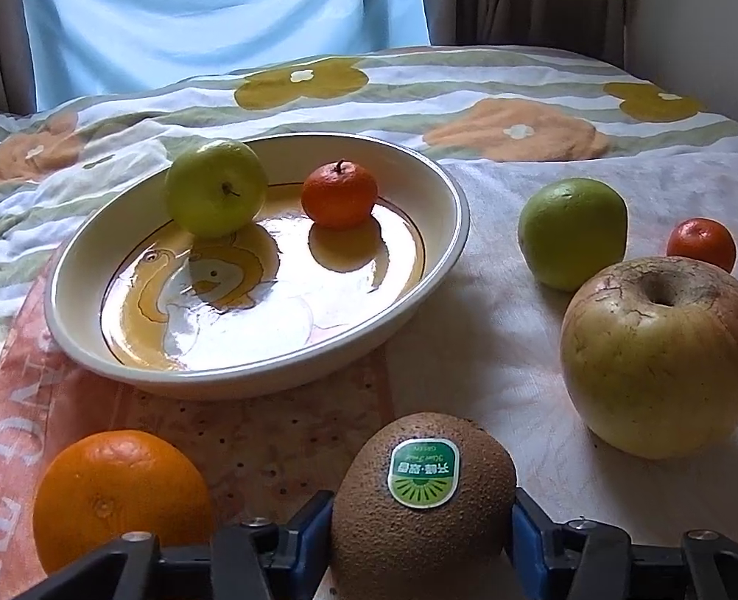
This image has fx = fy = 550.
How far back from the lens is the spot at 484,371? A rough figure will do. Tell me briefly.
21 centimeters or so.

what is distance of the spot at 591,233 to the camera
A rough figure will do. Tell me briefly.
Close to 22 centimeters.

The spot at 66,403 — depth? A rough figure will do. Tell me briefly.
21 centimeters.

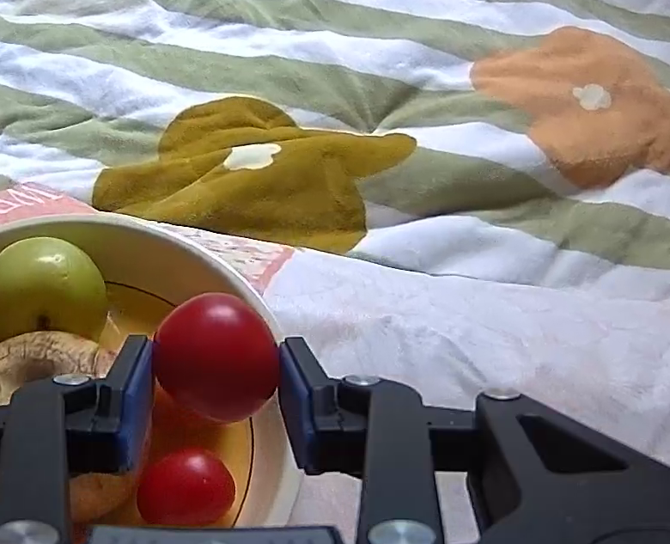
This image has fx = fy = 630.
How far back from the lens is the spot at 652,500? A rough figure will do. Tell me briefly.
7 centimeters or so.

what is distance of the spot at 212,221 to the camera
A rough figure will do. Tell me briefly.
Close to 55 centimeters.

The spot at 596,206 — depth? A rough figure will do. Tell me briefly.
62 centimeters.

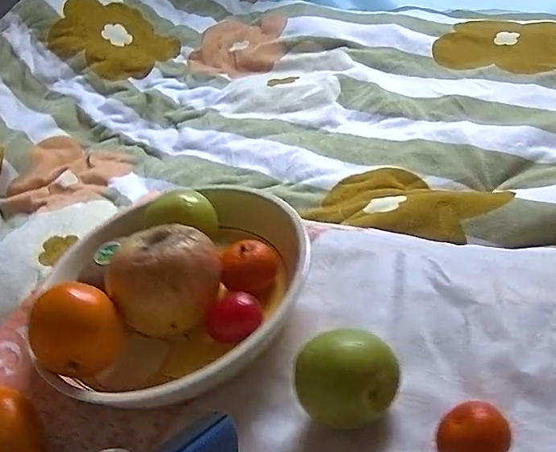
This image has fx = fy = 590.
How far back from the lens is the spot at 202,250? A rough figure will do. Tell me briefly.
36 centimeters or so.

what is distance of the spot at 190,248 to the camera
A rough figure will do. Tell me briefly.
Close to 36 centimeters.

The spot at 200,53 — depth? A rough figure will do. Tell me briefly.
134 centimeters.

